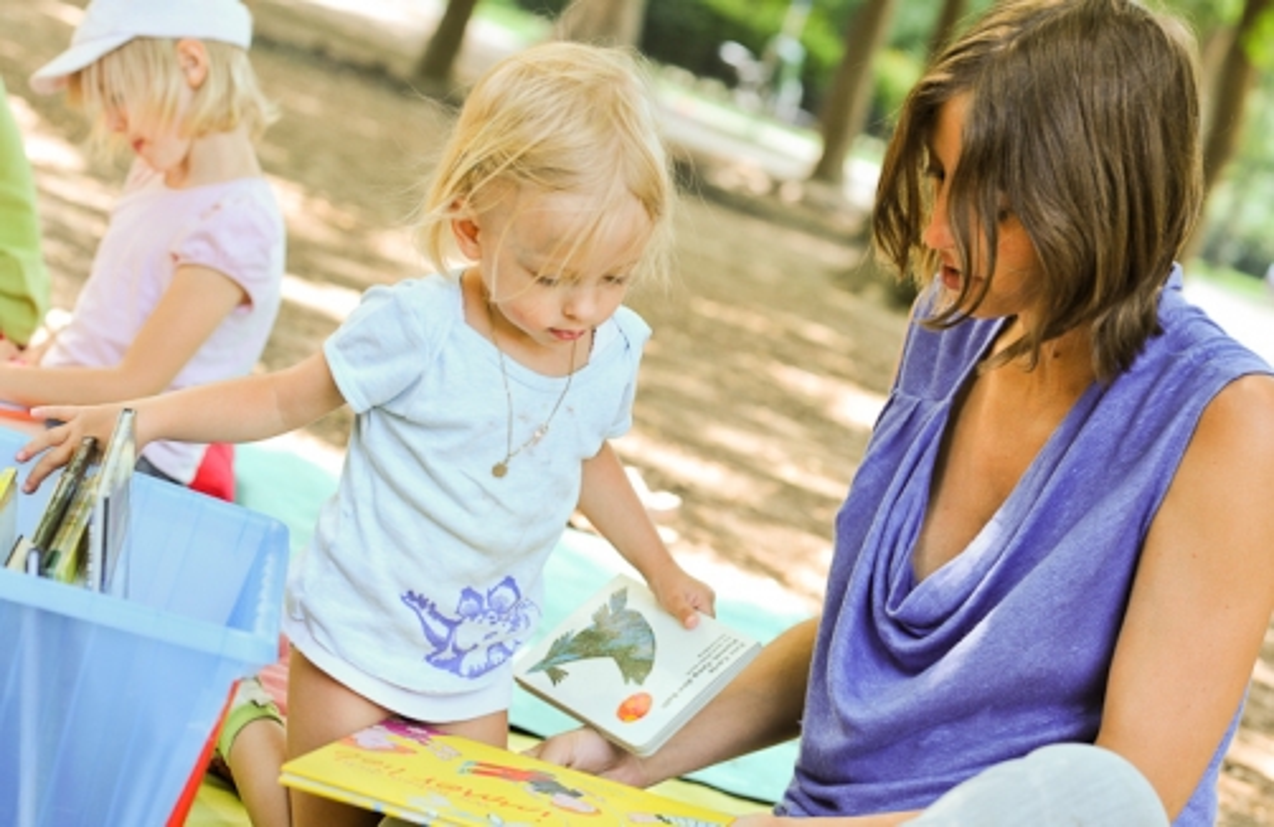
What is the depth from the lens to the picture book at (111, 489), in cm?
163.9
